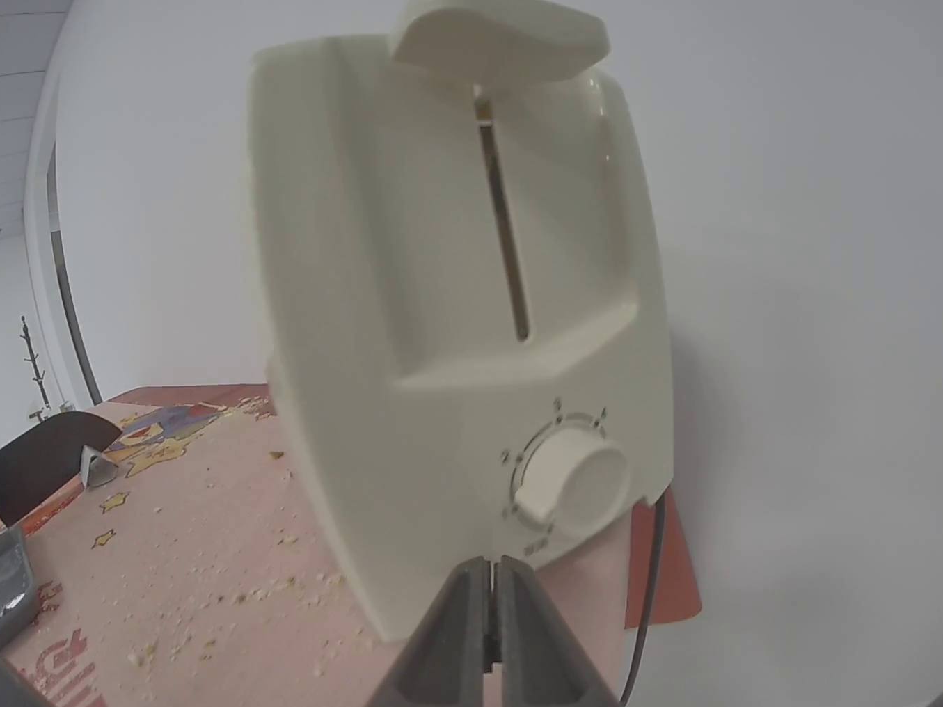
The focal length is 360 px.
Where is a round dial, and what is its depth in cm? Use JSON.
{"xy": [577, 476], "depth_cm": 8.8}
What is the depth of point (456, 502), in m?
0.088
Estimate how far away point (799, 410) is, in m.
0.230
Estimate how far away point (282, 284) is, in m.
0.064
